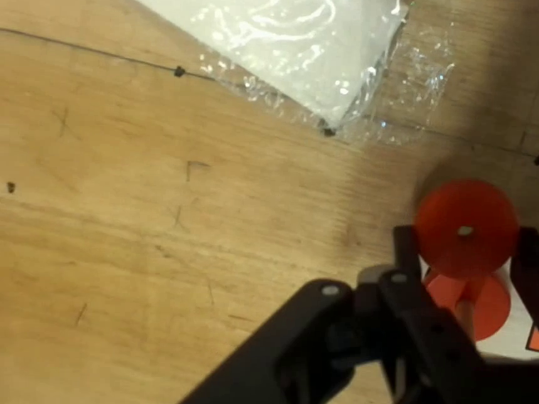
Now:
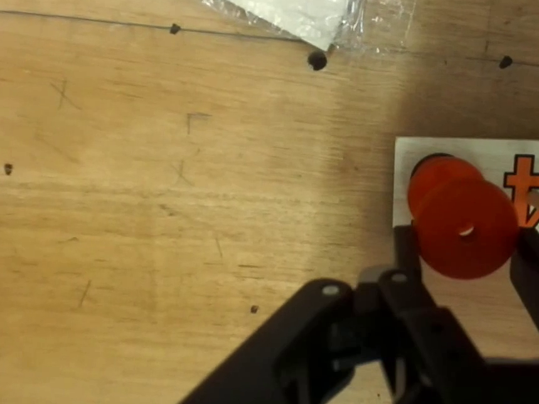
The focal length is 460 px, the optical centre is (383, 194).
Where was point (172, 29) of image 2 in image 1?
[177, 72]
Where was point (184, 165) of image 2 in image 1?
[182, 211]
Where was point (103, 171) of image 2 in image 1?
[102, 204]
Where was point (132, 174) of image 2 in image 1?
[130, 211]
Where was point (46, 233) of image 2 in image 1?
[45, 253]
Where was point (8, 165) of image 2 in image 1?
[11, 183]
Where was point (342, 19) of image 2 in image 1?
[358, 95]
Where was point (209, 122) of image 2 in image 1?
[210, 173]
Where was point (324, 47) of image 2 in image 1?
[335, 122]
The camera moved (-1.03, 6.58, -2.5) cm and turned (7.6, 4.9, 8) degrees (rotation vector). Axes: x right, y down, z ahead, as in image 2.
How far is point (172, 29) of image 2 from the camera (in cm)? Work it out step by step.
Match in image 1: (177, 72)
Lens distortion: small
Without the rotation = (177, 72) rotated by (-7.6, -4.9, -8) degrees = (122, 164)
Shift in y = 164 − 29 = 135 px
Pixels from centre = 164 − 194 = -30 px
Depth = (focal length × move down − pixels from centre × move ahead) ÷ shift = (460 × 6.58 − (-30) × (-2.5)) ÷ 135 = (3026.8 − 75) ÷ 135 = 2951.8 ÷ 135 = 21.9 cm
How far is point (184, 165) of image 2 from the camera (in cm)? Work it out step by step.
Match in image 1: (182, 211)
Lens distortion: small
Without the rotation = (182, 211) rotated by (-7.6, -4.9, -8) degrees = (138, 307)
Shift in y = 307 − 165 = 142 px
Pixels from centre = 307 − 194 = 113 px
Depth = (focal length × move down − pixels from centre × move ahead) ÷ shift = (460 × 6.58 − 113 × (-2.5)) ÷ 142 = (3026.8 − (-282.5)) ÷ 142 = 3309.3 ÷ 142 = 23.3 cm
